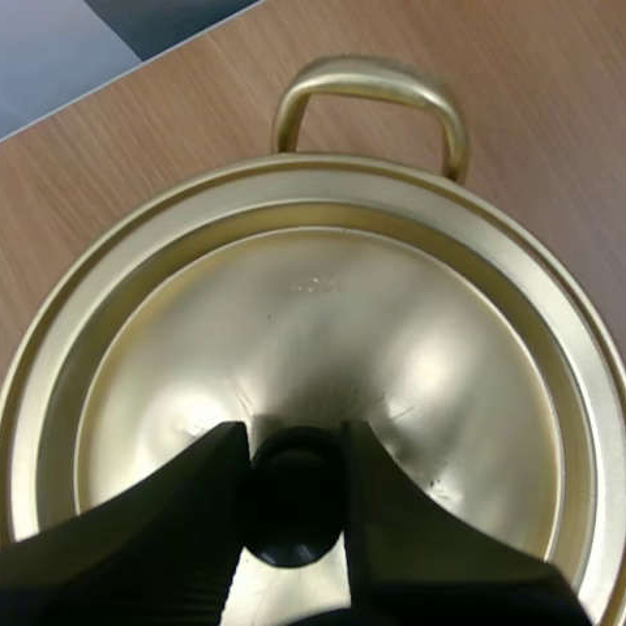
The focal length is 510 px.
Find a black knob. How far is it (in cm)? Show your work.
Pixel: (294, 507)
Edge pixels: (292, 428), (292, 567)
Size in the image = 567 - 428 = 139 px
Actual size ≈ 3.1 cm
Depth = focal length × actual size / size in the image = 510 × 3.1 / 139 = 11.4 cm
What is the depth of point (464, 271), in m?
0.139
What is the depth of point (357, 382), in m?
0.141
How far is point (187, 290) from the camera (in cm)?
14.6
